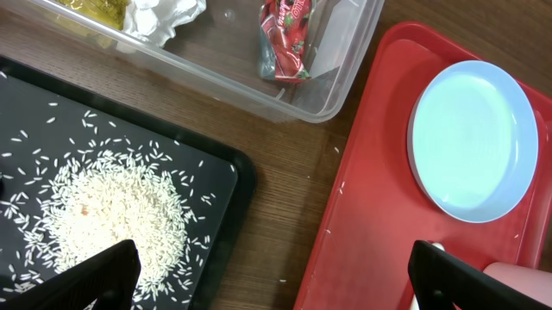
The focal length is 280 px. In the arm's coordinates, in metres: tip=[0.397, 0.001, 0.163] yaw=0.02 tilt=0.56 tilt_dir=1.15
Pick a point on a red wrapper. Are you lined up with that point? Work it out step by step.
Red wrapper: at (286, 13)
Going straight down, the gripper lands at: (227, 199)
Offset right in the image ≈ 0.045 m
Offset up in the image ≈ 0.168 m
Image right, in the arm's axes = (cos(yaw), sin(yaw)) = (cos(0.02), sin(0.02)) = (1.000, 0.020)
Image up, in the arm's axes = (-sin(yaw), cos(yaw)) = (-0.020, 1.000)
Move = offset right × image right + offset up × image up = 0.045 × (1.000, 0.020) + 0.168 × (-0.020, 1.000) = (0.042, 0.169) m
Target = tip + move = (0.397, 0.001) + (0.042, 0.169) = (0.439, 0.170) m
Length of the move = √(0.042² + 0.169²) = 0.174 m
Lined up (within 0.02 m)? 0.174 ≥ 0.02, so no
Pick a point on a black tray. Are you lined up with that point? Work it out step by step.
Black tray: at (35, 89)
Going straight down, the gripper lands at: (227, 199)
Offset right in the image ≈ -0.154 m
Offset up in the image ≈ 0.090 m
Image right, in the arm's axes = (cos(yaw), sin(yaw)) = (cos(0.02), sin(0.02)) = (1.000, 0.020)
Image up, in the arm's axes = (-sin(yaw), cos(yaw)) = (-0.020, 1.000)
Move = offset right × image right + offset up × image up = -0.154 × (1.000, 0.020) + 0.090 × (-0.020, 1.000) = (-0.156, 0.087) m
Target = tip + move = (0.397, 0.001) + (-0.156, 0.087) = (0.241, 0.088) m
Length of the move = √((-0.156)² + 0.087²) = 0.179 m
Lined up (within 0.02 m)? 0.179 ≥ 0.02, so no
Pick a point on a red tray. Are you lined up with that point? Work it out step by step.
Red tray: at (382, 215)
Going straight down, the gripper lands at: (227, 199)
Offset right in the image ≈ 0.167 m
Offset up in the image ≈ -0.021 m
Image right, in the arm's axes = (cos(yaw), sin(yaw)) = (cos(0.02), sin(0.02)) = (1.000, 0.020)
Image up, in the arm's axes = (-sin(yaw), cos(yaw)) = (-0.020, 1.000)
Move = offset right × image right + offset up × image up = 0.167 × (1.000, 0.020) + (-0.021) × (-0.020, 1.000) = (0.167, -0.018) m
Target = tip + move = (0.397, 0.001) + (0.167, -0.018) = (0.564, -0.017) m
Length of the move = √(0.167² + (-0.018)²) = 0.168 m
Lined up (within 0.02 m)? 0.168 ≥ 0.02, so no
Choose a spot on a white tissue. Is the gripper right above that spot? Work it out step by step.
White tissue: at (153, 16)
Going straight down, the gripper lands at: (227, 199)
Offset right in the image ≈ -0.063 m
Offset up in the image ≈ 0.144 m
Image right, in the arm's axes = (cos(yaw), sin(yaw)) = (cos(0.02), sin(0.02)) = (1.000, 0.020)
Image up, in the arm's axes = (-sin(yaw), cos(yaw)) = (-0.020, 1.000)
Move = offset right × image right + offset up × image up = -0.063 × (1.000, 0.020) + 0.144 × (-0.020, 1.000) = (-0.066, 0.143) m
Target = tip + move = (0.397, 0.001) + (-0.066, 0.143) = (0.331, 0.144) m
Length of the move = √((-0.066)² + 0.143²) = 0.157 m
Lined up (within 0.02 m)? 0.157 ≥ 0.02, so no
